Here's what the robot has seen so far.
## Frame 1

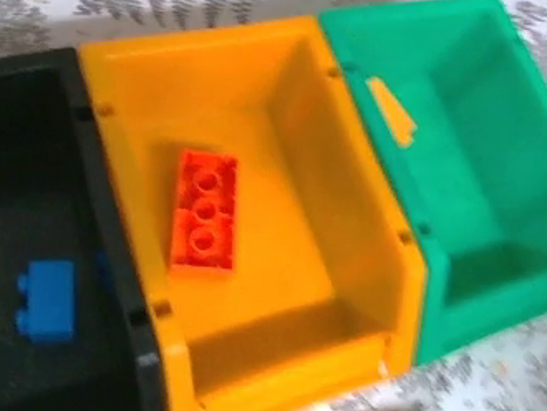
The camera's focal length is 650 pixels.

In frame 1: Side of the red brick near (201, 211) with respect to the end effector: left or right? Left
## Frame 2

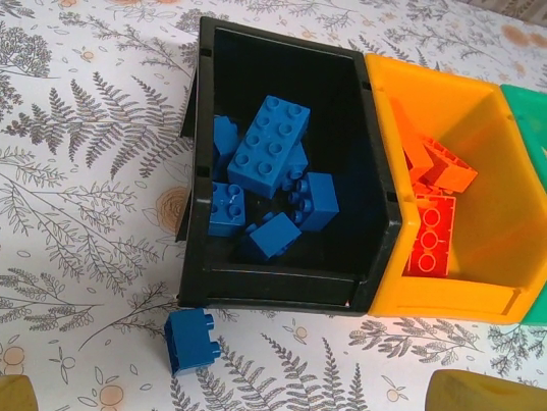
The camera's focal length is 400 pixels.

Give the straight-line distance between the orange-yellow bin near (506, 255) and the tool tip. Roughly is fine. Approximately 27 centimeters
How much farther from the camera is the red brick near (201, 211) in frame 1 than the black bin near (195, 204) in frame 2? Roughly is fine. 13 centimeters
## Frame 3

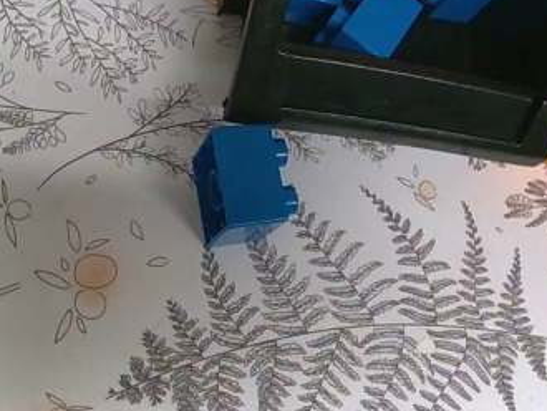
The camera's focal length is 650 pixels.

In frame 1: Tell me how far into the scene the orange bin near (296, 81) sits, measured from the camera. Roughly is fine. Approximately 34 centimeters
